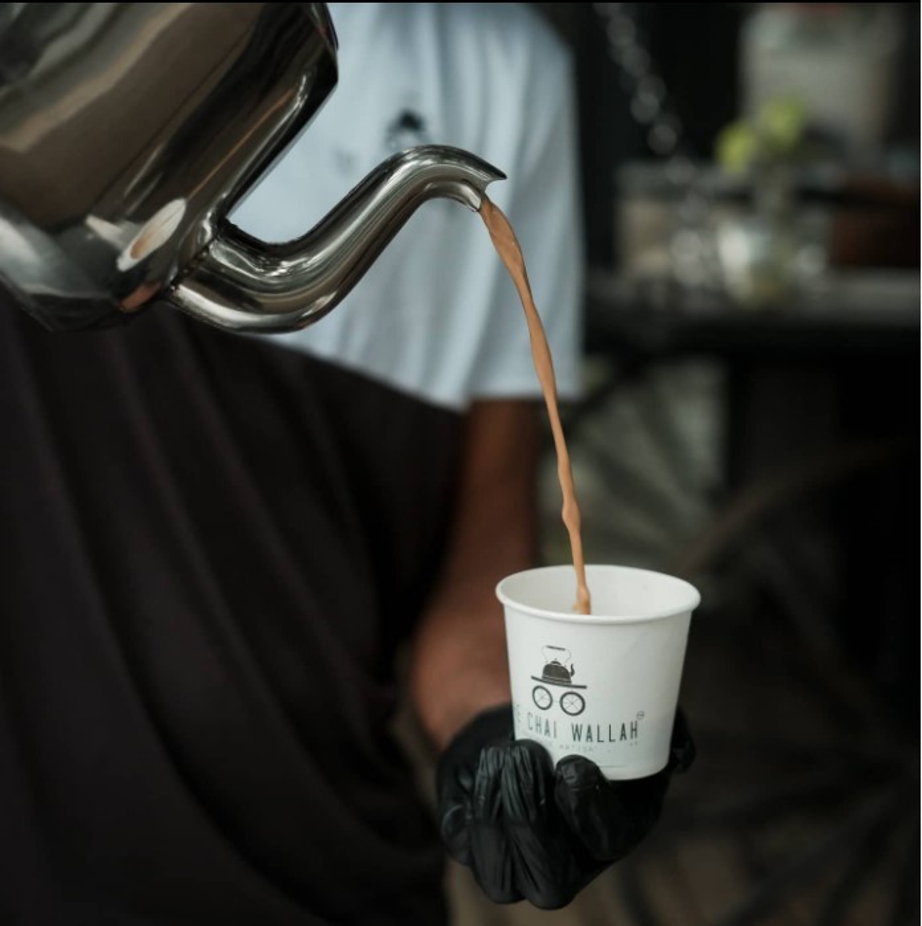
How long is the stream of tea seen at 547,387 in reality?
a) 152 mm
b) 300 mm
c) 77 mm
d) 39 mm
a
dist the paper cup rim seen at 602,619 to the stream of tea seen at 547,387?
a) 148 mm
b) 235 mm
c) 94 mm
c
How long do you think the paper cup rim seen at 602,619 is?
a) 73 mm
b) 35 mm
a
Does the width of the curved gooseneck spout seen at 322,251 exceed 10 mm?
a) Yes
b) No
a
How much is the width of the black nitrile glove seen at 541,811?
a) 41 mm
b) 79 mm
b
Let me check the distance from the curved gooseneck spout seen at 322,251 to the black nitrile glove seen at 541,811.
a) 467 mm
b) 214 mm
b
